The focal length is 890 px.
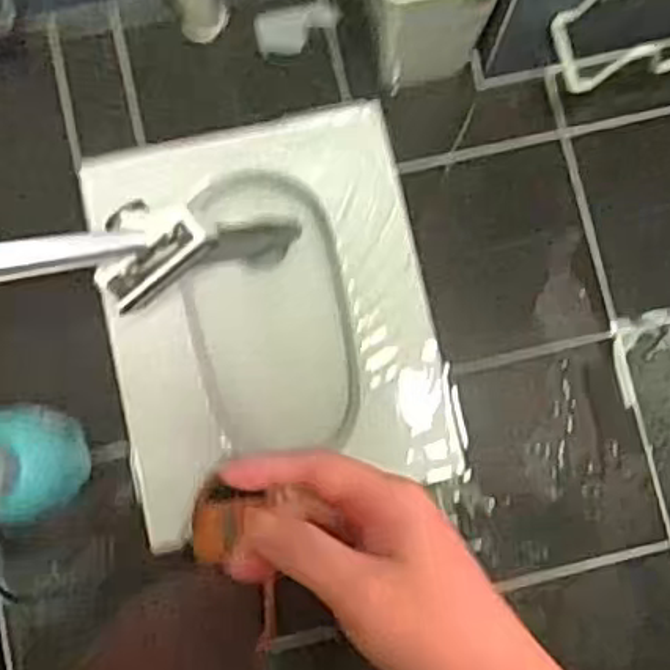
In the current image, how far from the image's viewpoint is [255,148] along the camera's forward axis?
1.288 m

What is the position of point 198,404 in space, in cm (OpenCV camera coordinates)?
(-18.4, 9.4, 125.4)

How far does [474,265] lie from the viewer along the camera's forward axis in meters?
1.311

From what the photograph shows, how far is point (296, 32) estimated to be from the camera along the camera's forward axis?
1.408m

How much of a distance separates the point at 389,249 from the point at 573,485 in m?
0.419

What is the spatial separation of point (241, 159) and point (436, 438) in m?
0.482

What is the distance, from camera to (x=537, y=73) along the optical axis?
1.260 meters

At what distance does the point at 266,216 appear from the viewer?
4.403ft

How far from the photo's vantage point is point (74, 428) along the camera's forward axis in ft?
3.803

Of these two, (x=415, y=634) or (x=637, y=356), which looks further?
(x=637, y=356)

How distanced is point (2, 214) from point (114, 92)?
23.3 cm

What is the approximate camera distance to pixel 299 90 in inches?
58.76

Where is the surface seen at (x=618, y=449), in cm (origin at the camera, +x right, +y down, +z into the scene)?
(39.7, 15.8, 123.0)

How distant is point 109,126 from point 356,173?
0.361 metres

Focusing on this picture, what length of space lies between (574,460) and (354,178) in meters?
0.505

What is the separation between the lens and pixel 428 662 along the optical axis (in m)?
0.329

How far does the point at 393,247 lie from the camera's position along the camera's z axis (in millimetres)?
1271

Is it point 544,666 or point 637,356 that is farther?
point 637,356

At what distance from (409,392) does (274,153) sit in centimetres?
39.4

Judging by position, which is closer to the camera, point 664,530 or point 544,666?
point 544,666

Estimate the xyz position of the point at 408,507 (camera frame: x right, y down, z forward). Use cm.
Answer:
(2.9, 6.7, 35.2)
